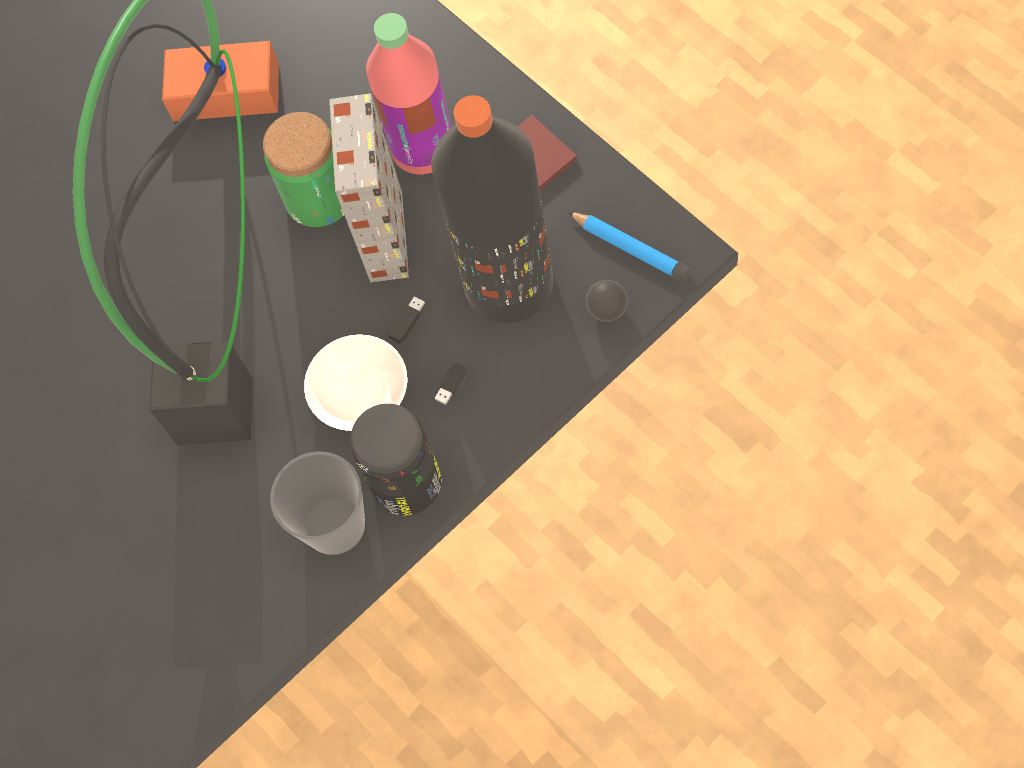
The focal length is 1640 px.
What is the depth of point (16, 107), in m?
1.748
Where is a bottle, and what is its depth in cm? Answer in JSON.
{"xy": [407, 94], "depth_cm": 153.6}
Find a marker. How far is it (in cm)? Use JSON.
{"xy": [633, 246], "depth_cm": 159.8}
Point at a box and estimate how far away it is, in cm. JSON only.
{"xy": [368, 187], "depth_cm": 145.9}
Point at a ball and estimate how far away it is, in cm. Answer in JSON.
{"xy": [606, 300], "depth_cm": 155.3}
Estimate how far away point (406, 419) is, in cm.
142.8
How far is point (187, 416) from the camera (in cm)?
151.1
